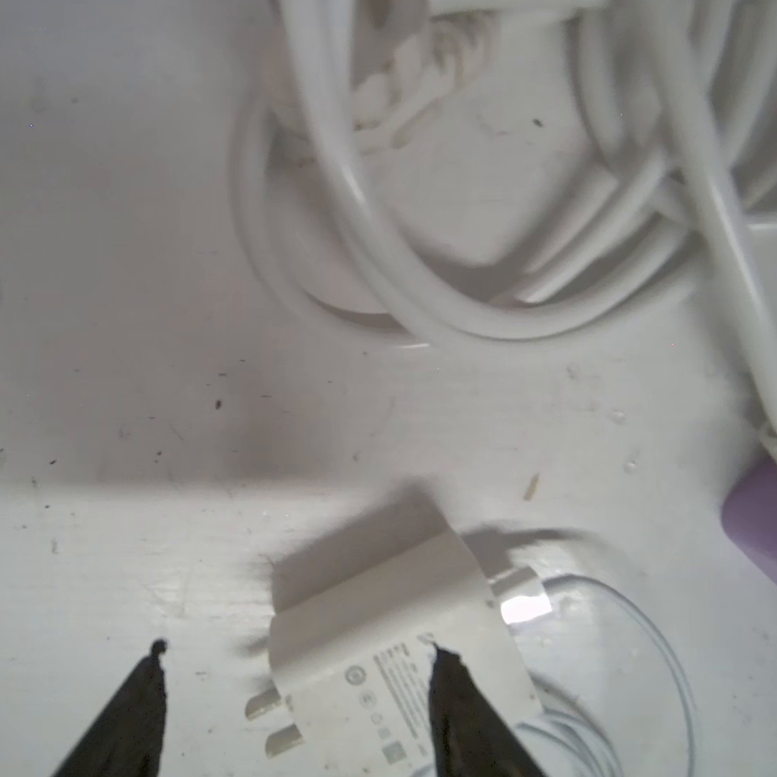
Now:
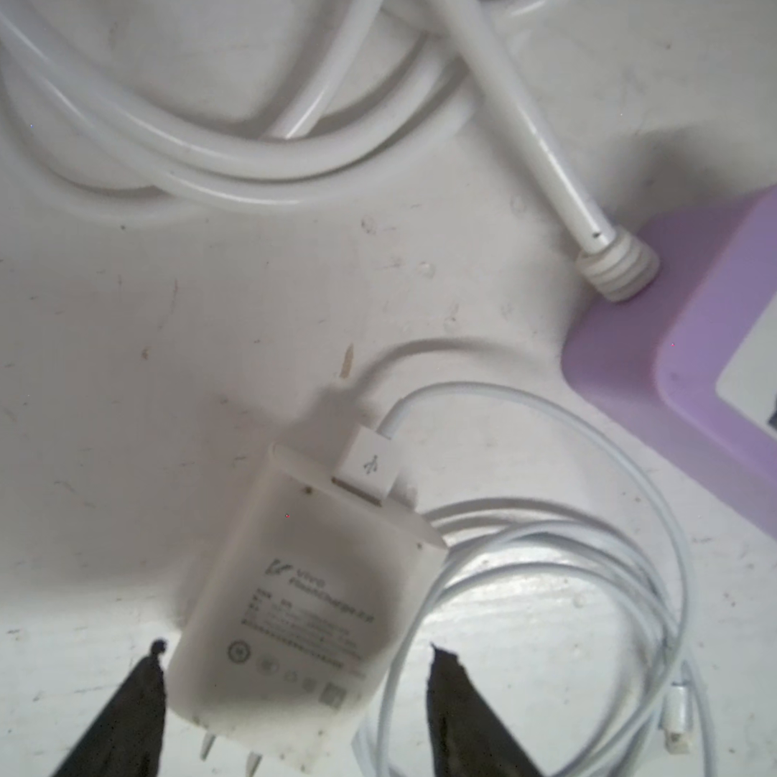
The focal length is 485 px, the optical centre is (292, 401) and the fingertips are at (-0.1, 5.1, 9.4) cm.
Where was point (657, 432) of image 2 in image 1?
out of view
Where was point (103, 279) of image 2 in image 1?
[330, 389]
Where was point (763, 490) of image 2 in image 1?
out of view
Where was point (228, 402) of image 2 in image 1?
[418, 507]
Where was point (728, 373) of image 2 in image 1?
out of view
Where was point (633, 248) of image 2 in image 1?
out of view
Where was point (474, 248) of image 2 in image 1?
[665, 403]
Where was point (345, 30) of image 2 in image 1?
[610, 219]
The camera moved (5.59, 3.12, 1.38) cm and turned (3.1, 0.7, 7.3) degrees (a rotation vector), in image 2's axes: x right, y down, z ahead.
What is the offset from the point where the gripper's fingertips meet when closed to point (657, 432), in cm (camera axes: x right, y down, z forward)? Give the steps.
In image 1: out of view, so can't triangulate
Depth ~ 11.6 cm
Right of the camera = (x - centre x) * depth / focal length = (657 - 292) * 11.6 / 485 = 8.7 cm
Down from the camera = (y - centre y) * depth / focal length = (432 - 401) * 11.6 / 485 = 0.7 cm
Offset = (right, down, depth) - fingertips = (8.7, 0.7, 11.6) - (-0.1, 5.1, 9.4) = (8.8, -4.4, 2.2) cm
Would the fingertips close on that exact spot? no
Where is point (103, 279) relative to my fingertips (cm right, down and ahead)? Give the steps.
In image 1: (330, 389)
Lens distortion: small
Corrected for the turn = (330, 389) rotated by (-3.1, -0.7, -7.3) degrees = (324, 411)
Parallax in x = 324 - 103 = 221 px
Pixels from centre = 324 - 292 = 32 px
Depth = (focal length * move right - pixels from centre * move ahead) / parallax = (485 * 5.59 - 32 * 1.38) / 221 = (2711.15 - 44.16) / 221 = 2666.99 / 221 = 12.1 cm
Right of the camera = (x - centre x) * depth / focal length = (103 - 292) * 12.1 / 485 = -4.7 cm
Down from the camera = (y - centre y) * depth / focal length = (279 - 401) * 12.1 / 485 = -3.0 cm
Offset = (right, down, depth) - fingertips = (-4.7, -3.0, 12.1) - (-0.1, 5.1, 9.4) = (-4.6, -8.1, 2.7) cm
Would the fingertips close on that exact spot? no
